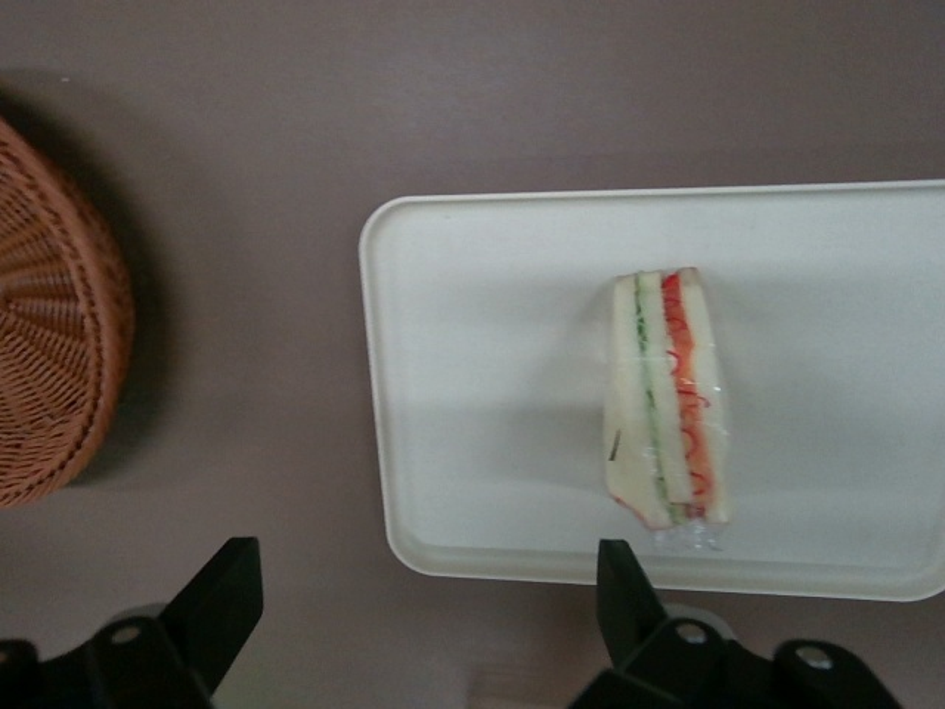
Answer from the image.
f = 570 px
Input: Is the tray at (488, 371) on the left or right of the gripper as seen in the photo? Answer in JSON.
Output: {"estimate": "right"}
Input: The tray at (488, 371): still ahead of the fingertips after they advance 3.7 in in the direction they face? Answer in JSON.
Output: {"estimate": true}
